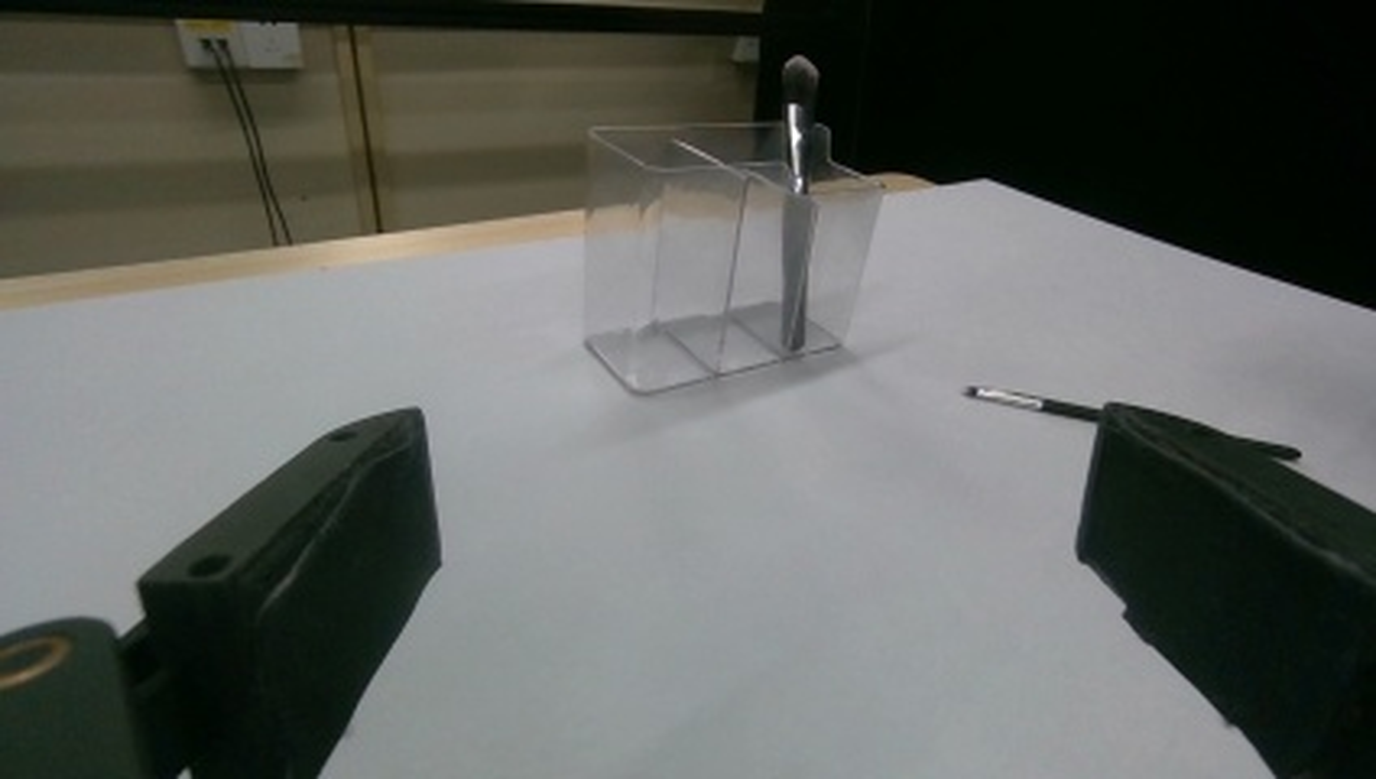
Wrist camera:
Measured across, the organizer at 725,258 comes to 5.2 inches.
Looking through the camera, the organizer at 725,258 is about 11.5 inches away.
